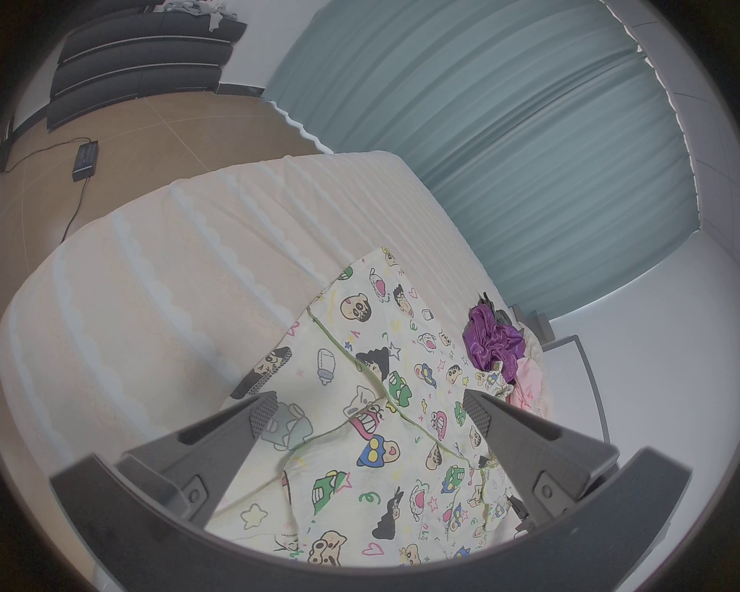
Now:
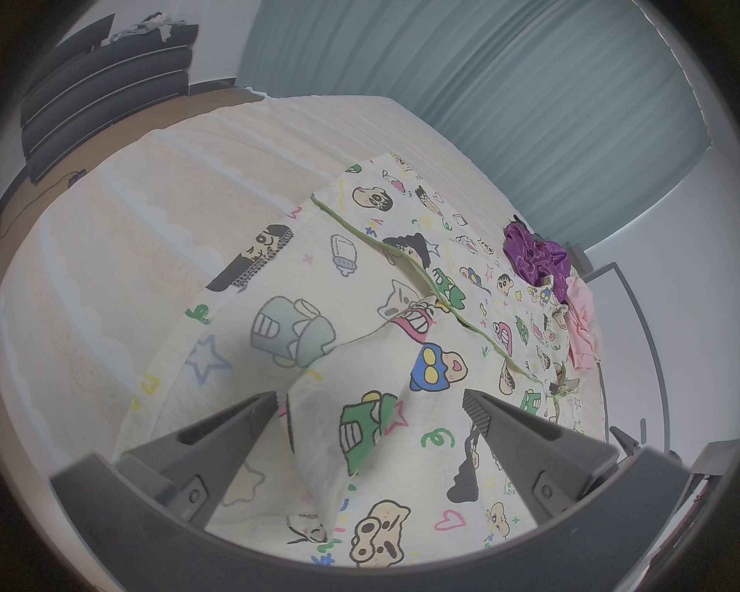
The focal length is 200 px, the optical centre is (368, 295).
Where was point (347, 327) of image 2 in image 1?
[321, 424]
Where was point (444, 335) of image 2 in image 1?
[388, 429]
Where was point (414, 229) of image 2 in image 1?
[382, 343]
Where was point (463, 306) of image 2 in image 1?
[407, 404]
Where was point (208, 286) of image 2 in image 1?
[231, 394]
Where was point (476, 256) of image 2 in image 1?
[432, 353]
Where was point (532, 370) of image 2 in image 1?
[460, 449]
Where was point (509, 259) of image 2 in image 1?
[465, 345]
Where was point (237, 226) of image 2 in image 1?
[249, 338]
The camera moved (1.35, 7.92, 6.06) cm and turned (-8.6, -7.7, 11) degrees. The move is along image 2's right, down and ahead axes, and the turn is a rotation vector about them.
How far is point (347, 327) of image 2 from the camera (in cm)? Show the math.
Match in image 1: (321, 424)
Lens distortion: too large to triangulate
Depth ≈ 12.1 cm
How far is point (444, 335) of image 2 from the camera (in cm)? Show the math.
Match in image 1: (388, 429)
Lens distortion: too large to triangulate
Depth ≈ 15.8 cm
